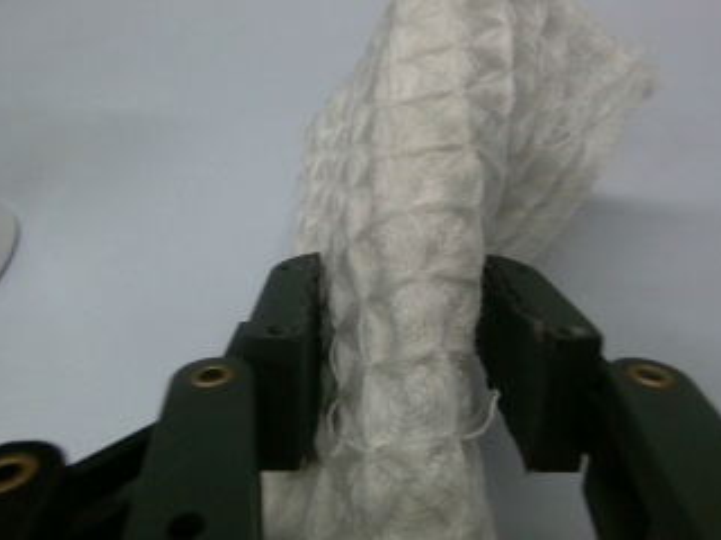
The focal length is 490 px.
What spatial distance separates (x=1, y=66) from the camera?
36.6 centimetres

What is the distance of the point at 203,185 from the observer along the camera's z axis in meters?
0.203

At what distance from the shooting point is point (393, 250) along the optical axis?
3.22 inches

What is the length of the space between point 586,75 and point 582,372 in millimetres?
69

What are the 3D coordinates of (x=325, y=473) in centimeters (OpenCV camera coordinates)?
(-0.6, 3.4, 8.2)

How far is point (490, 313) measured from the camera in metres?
0.090

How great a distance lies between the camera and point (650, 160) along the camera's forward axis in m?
0.145

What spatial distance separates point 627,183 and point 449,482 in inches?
4.46

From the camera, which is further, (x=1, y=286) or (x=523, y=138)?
(x=1, y=286)

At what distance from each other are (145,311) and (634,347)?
15.2cm

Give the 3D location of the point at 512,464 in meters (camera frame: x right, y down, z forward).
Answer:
(0.037, 0.048, 0.119)

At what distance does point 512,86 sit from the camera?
89mm

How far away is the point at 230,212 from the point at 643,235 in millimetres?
139

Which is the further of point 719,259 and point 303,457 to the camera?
point 719,259

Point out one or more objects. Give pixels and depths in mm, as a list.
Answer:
- cloth (449, 136): 85 mm

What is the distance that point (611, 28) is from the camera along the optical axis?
185 mm

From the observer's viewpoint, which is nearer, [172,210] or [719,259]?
[719,259]

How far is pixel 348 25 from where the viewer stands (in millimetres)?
242
